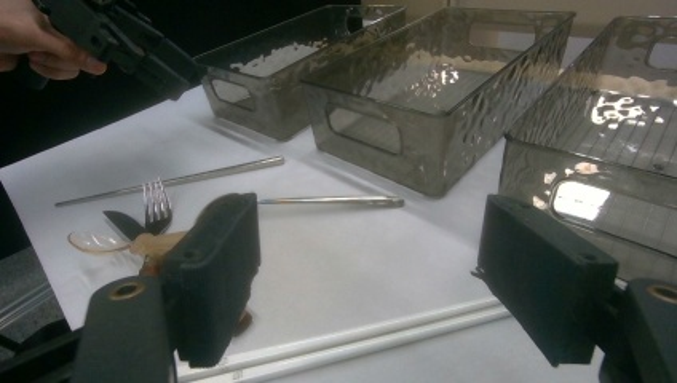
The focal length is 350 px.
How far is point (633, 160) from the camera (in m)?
0.286
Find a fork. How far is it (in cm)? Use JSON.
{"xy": [155, 200], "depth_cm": 33.3}
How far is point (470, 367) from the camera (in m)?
0.182
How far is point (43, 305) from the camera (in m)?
1.086
